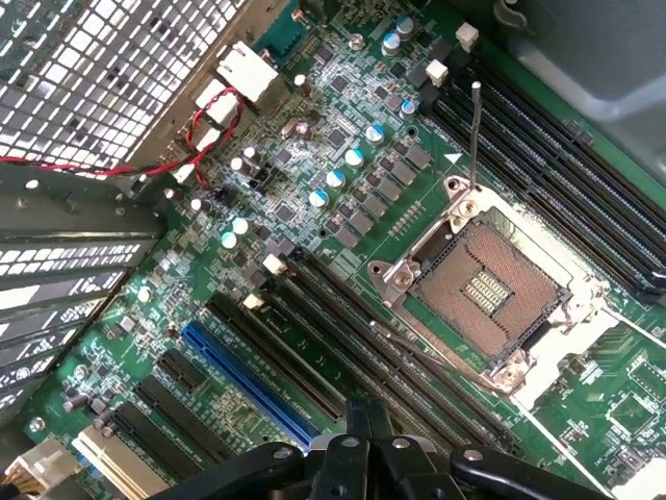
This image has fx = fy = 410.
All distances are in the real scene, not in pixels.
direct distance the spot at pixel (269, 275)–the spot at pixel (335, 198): 5.1 centimetres
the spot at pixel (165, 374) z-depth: 22.1 centimetres
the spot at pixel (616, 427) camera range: 19.9 centimetres
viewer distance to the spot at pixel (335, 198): 20.8 centimetres
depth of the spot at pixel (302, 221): 21.0 centimetres
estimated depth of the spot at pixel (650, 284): 19.3 centimetres
